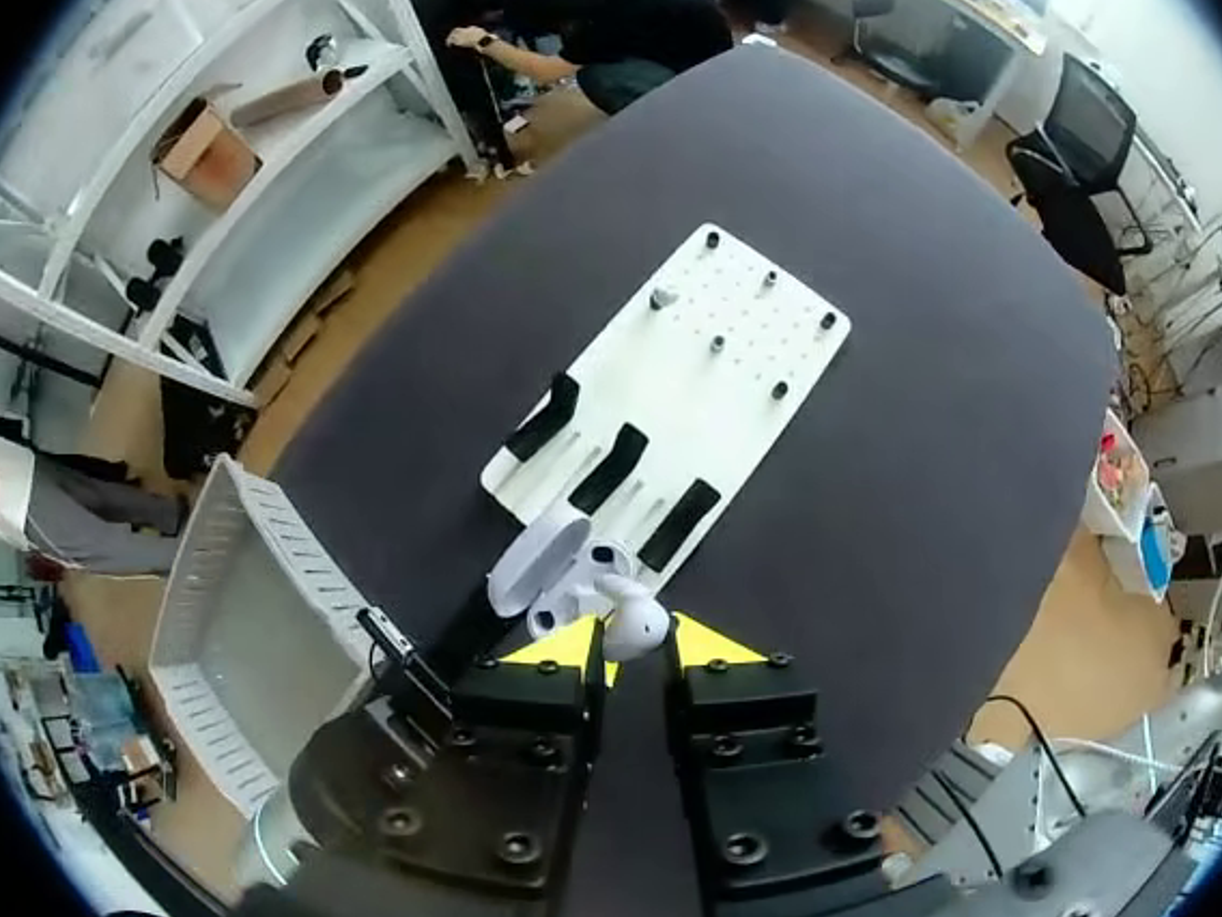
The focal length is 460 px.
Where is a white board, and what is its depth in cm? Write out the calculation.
Pixel: (706, 407)
Opposite edges: (589, 344), (752, 472)
Size in pixels = sqrt((752 - 589)^2 + (472 - 344)^2) = 207 px
True size: about 16.0 cm
Depth = focal length * true size / size in pixels = 460 * 16.0 / 207 = 35.6 cm
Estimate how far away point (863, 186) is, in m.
0.392
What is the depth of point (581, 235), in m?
0.378
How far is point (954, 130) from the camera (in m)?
1.255
